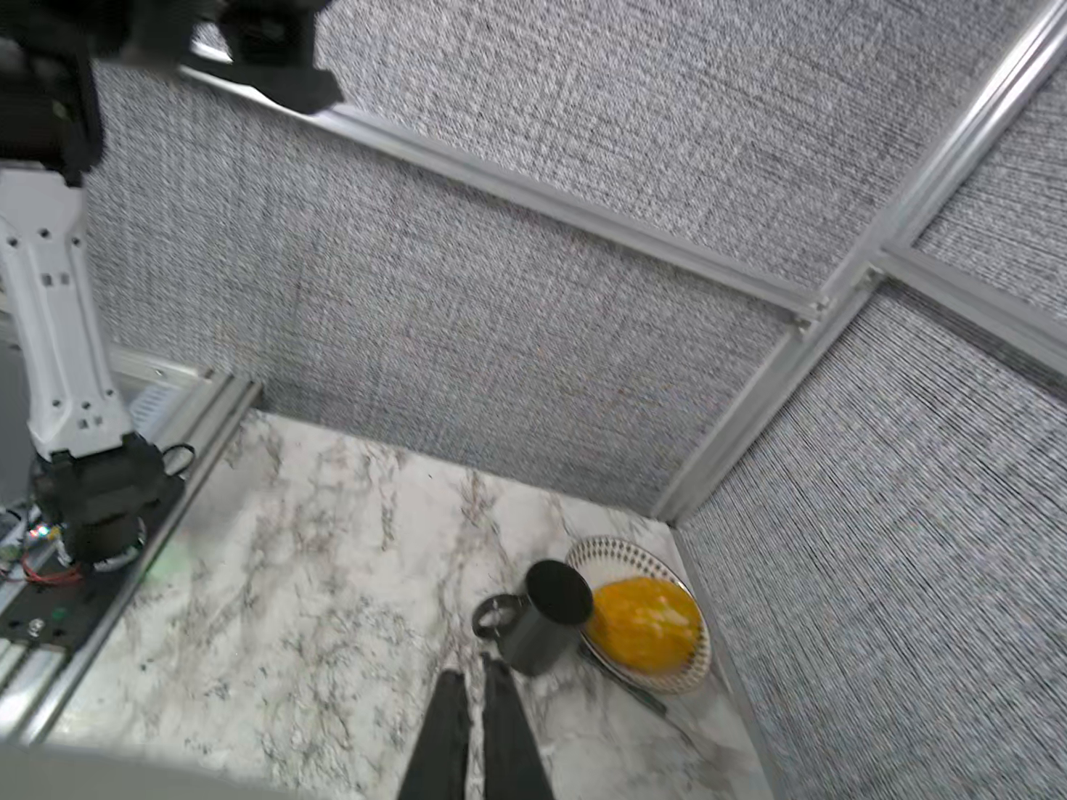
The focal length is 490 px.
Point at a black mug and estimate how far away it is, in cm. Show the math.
Pixel: (539, 621)
Edges: (499, 649), (582, 577)
Apparent size = sqrt((582 - 499)^2 + (649 - 577)^2) = 110 px
Real size ≈ 11.9 cm
Distance from the camera = focal length * real size / apparent size = 490 * 11.9 / 110 = 53.0 cm
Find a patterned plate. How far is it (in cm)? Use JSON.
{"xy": [607, 560], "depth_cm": 69.4}
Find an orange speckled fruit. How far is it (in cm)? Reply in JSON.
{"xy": [646, 621], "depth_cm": 58.4}
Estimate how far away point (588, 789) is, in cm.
47.1
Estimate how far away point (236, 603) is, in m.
0.49
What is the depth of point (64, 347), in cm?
36.1
